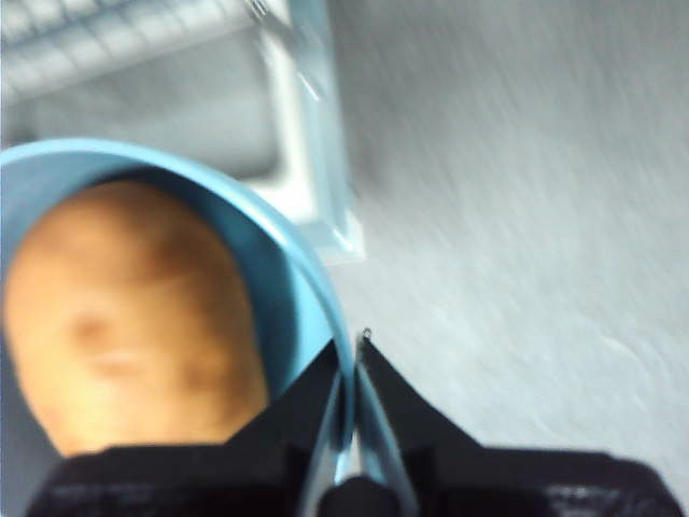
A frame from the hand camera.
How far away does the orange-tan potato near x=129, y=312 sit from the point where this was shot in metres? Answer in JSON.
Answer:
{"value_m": 0.127}
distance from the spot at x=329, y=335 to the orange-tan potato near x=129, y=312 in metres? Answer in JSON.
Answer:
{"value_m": 0.055}
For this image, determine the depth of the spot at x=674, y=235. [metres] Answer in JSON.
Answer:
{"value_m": 0.240}
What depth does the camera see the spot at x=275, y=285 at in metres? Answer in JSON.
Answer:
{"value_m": 0.153}
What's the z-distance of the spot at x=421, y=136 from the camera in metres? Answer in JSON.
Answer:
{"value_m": 0.277}
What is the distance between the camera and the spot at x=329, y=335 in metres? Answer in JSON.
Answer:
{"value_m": 0.144}
